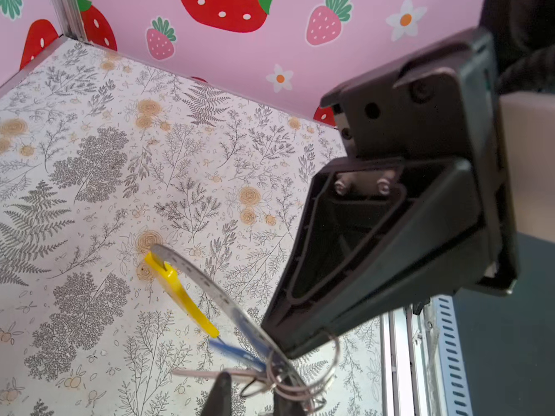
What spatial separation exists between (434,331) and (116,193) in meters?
0.540

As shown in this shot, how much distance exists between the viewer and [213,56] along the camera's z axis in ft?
2.097

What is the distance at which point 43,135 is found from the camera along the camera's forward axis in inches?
17.45

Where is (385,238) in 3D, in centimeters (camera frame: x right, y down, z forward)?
(3.4, 1.0, 9.3)

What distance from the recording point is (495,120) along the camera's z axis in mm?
104

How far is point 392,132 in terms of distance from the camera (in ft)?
0.370

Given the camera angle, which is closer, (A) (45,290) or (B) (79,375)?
(B) (79,375)

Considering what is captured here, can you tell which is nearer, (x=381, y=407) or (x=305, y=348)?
(x=305, y=348)

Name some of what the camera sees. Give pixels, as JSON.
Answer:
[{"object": "blue tag", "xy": [234, 350]}, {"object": "yellow segment", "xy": [180, 294]}]

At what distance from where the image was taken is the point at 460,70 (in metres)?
0.089

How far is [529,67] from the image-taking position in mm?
104

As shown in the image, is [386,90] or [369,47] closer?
[386,90]

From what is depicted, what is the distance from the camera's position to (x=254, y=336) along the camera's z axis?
0.314 feet

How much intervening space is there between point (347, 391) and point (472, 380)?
0.206 metres

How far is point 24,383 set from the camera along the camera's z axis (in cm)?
27.0

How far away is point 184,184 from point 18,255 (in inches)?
9.60

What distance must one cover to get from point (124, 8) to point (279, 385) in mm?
755

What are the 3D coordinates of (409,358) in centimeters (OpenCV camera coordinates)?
(19.6, 21.3, 42.3)
